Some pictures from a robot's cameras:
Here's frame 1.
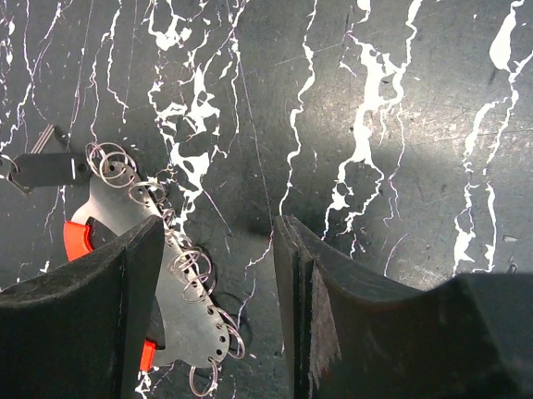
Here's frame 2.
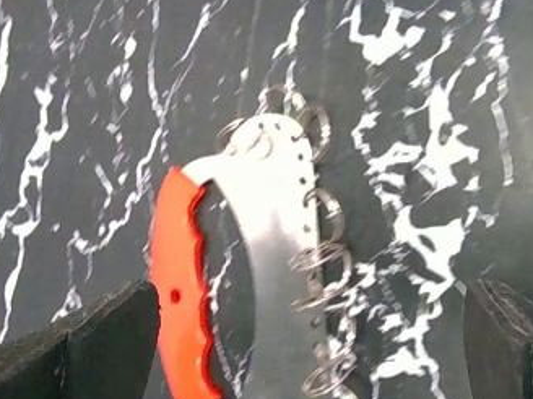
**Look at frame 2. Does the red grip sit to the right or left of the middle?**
left

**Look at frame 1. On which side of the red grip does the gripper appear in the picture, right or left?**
right

